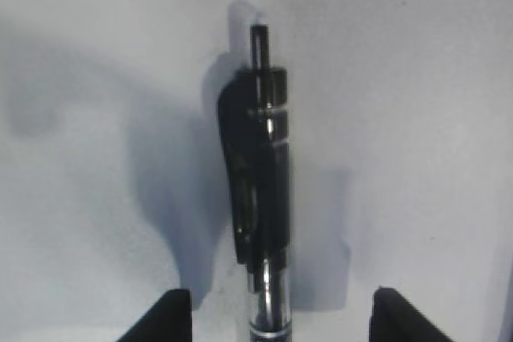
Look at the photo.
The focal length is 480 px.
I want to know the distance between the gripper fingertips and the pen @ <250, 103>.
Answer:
Estimated at 5.5 cm.
